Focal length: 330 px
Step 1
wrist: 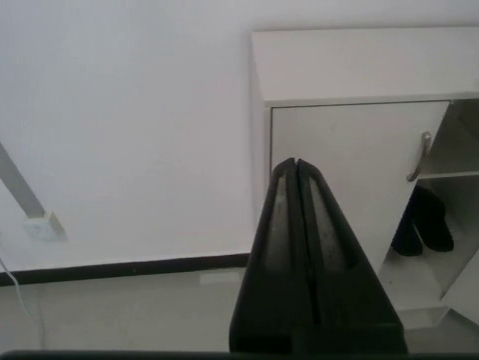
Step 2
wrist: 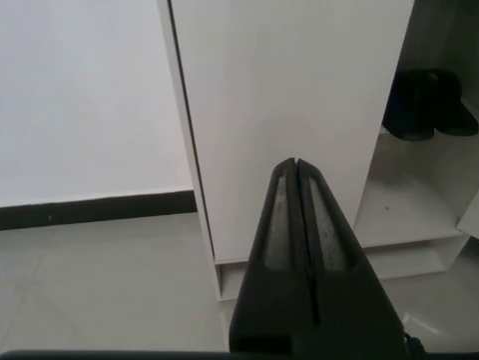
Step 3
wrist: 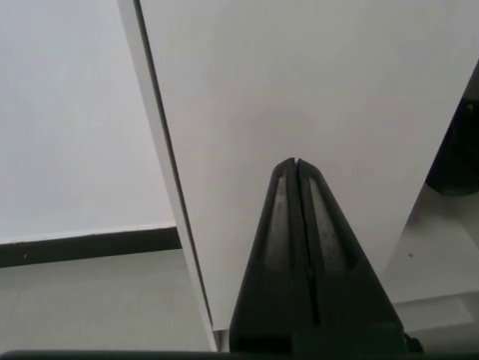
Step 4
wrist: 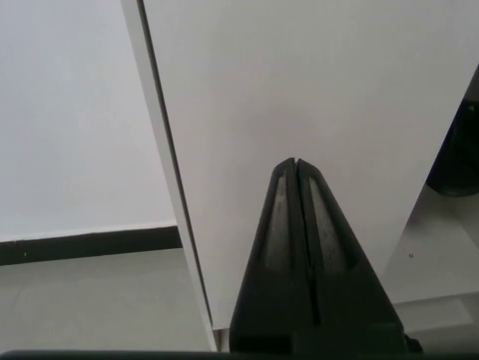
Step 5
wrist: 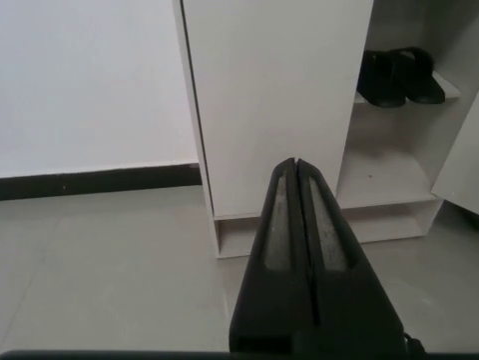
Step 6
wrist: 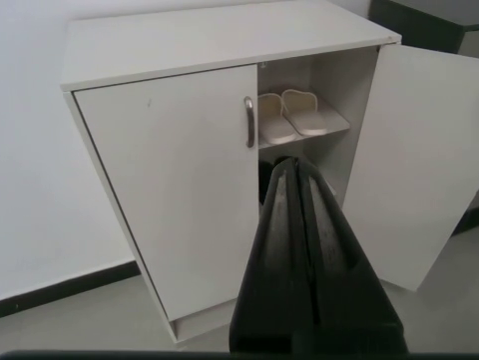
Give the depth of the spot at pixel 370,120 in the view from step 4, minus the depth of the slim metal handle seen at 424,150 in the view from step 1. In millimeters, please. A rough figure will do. -191 mm.
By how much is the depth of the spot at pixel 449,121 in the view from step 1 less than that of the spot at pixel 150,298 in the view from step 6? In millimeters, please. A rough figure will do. 315 mm.
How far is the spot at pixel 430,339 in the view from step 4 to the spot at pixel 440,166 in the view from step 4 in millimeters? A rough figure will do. Approx. 394 mm.
